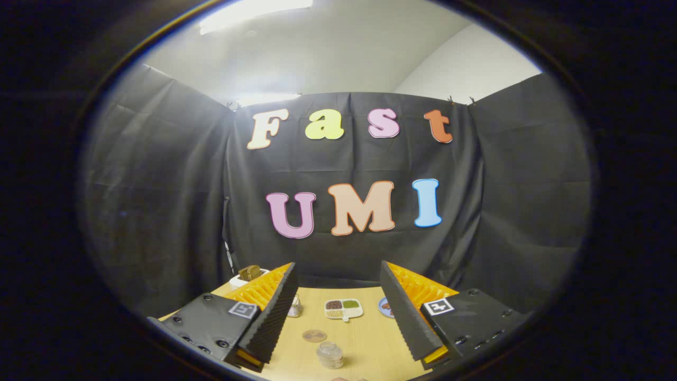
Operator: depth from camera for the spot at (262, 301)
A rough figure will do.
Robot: about 78 mm
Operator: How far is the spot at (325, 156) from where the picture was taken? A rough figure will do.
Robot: about 952 mm
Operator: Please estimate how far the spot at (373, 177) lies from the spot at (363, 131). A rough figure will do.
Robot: about 323 mm
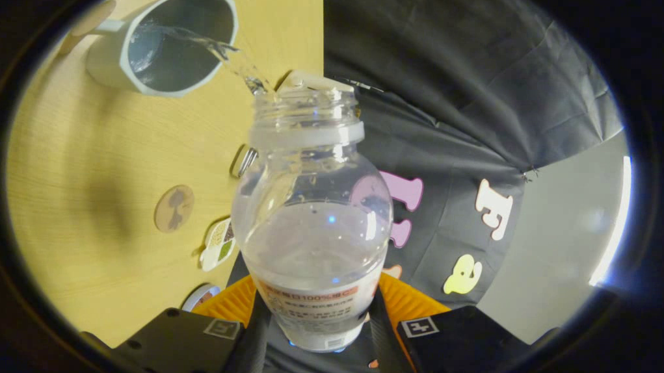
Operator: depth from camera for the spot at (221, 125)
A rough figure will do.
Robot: about 291 mm
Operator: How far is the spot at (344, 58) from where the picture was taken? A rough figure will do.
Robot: about 788 mm
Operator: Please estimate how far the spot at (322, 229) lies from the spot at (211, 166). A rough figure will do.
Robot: about 308 mm
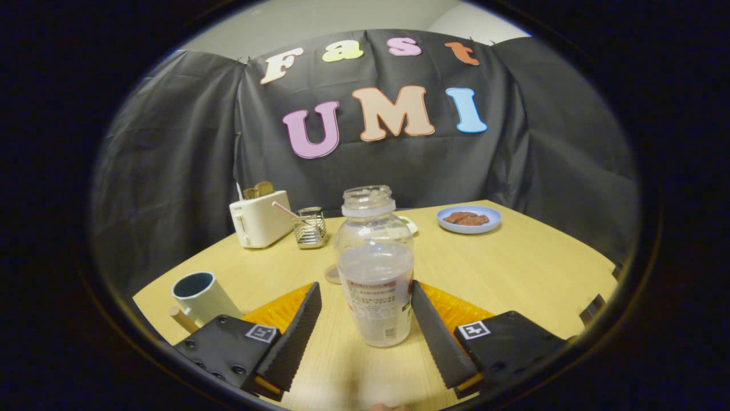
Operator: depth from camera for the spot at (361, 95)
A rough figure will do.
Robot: about 706 mm
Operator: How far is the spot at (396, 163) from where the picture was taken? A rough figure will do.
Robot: about 787 mm
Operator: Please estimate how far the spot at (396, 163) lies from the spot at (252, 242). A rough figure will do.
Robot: about 663 mm
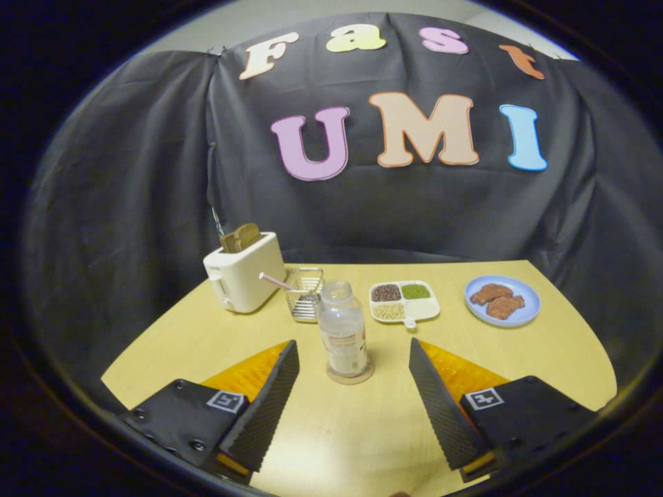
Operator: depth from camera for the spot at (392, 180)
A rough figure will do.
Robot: about 685 mm
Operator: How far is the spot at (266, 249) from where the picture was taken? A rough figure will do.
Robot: about 597 mm
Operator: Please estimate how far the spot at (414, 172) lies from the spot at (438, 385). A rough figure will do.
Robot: about 706 mm
